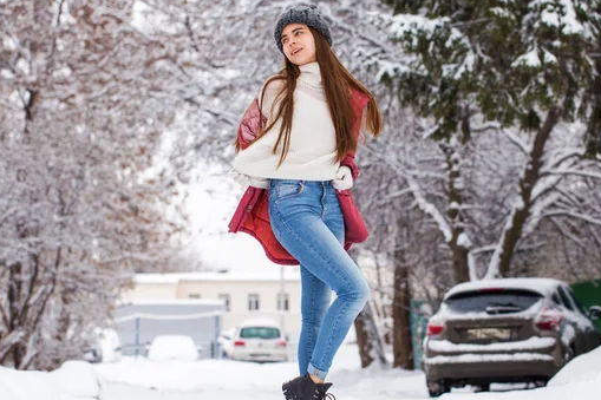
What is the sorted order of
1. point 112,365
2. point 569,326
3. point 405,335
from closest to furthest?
point 569,326, point 405,335, point 112,365

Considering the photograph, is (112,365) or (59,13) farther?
(112,365)

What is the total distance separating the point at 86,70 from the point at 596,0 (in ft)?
32.7

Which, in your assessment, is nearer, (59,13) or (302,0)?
(302,0)

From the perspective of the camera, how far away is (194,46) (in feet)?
53.8

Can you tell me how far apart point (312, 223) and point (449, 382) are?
605cm

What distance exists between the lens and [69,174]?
49.0 ft

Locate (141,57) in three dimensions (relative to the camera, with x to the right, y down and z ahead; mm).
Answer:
(-2823, -2530, 16645)

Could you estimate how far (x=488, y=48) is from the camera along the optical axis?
35.4ft

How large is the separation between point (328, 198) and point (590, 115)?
8.47 metres

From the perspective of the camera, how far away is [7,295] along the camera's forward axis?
14.7m

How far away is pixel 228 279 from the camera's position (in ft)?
221

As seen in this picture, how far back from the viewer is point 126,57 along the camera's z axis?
16803mm

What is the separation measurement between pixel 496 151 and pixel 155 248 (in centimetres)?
926

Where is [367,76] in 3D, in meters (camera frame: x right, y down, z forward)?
(1.02, -1.87, 14.18)

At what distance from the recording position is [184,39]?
16598 millimetres

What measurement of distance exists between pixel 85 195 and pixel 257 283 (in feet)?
171

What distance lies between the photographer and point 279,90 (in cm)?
436

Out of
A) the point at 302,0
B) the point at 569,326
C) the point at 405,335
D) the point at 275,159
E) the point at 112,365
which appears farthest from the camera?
the point at 112,365

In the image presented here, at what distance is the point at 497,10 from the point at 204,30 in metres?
7.82

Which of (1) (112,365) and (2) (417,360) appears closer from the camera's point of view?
(2) (417,360)

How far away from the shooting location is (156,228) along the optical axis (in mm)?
22169

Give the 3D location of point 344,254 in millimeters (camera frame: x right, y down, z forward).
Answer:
(196, 244, 4199)
